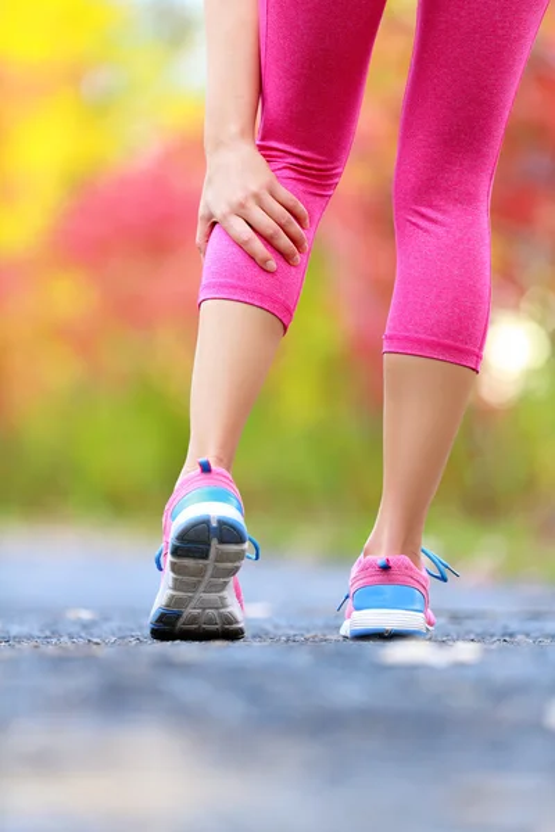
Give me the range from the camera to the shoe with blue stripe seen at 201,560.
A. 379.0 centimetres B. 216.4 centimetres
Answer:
B
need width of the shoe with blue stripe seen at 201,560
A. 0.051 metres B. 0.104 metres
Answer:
B
